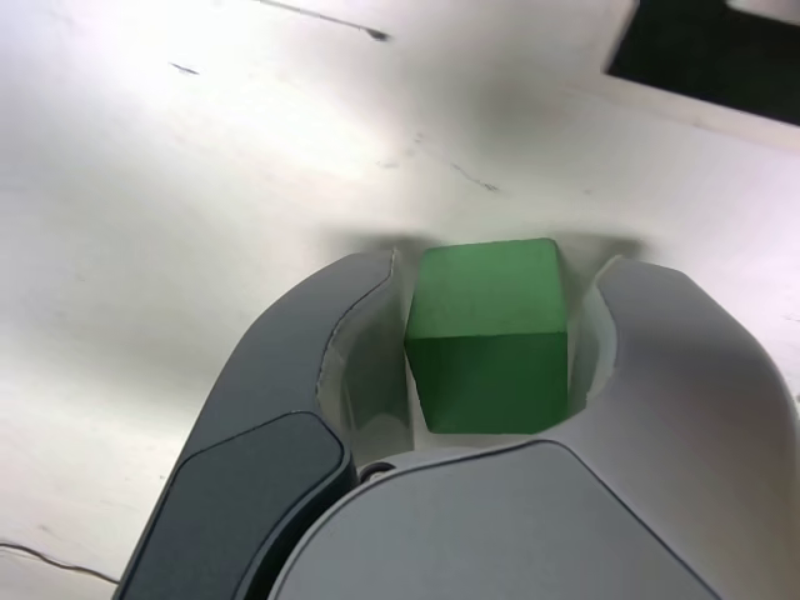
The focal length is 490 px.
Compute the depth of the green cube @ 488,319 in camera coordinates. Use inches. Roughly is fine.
About 5 in
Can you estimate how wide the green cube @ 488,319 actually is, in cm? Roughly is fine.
About 4 cm
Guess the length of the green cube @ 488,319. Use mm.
About 53 mm
